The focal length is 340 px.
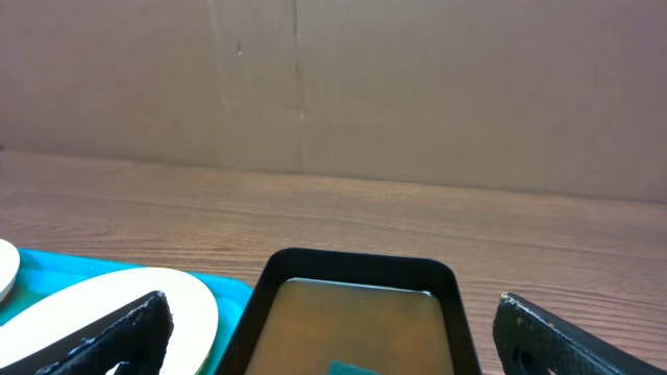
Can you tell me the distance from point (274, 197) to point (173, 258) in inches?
7.78

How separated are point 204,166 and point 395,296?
1.630ft

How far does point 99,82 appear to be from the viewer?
662mm

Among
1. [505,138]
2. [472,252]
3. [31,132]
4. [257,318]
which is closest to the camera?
[257,318]

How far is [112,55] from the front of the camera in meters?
0.632

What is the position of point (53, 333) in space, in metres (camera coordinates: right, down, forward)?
(-0.252, 0.135, 0.305)

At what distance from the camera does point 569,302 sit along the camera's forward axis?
1.164 ft

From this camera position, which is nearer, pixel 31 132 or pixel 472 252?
pixel 472 252

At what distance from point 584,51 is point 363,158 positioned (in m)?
0.366

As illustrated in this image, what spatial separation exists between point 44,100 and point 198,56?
1.296 ft

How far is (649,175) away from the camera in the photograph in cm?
53.9

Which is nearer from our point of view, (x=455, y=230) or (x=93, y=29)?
(x=455, y=230)

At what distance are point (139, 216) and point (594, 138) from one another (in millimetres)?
723

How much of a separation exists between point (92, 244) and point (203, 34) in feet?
1.235

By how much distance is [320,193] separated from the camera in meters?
0.592

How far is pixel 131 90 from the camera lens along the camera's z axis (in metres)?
0.654

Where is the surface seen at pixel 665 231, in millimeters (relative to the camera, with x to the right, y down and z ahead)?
(479, 65, 480)

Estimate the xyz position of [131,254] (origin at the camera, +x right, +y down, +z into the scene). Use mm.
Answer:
(-252, 87, 427)

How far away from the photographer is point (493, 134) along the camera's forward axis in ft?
1.829

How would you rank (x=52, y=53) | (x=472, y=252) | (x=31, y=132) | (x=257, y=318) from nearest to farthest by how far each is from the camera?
1. (x=257, y=318)
2. (x=472, y=252)
3. (x=52, y=53)
4. (x=31, y=132)

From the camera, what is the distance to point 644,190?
0.551 meters

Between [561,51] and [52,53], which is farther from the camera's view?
[52,53]

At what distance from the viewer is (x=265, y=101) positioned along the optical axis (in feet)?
1.996
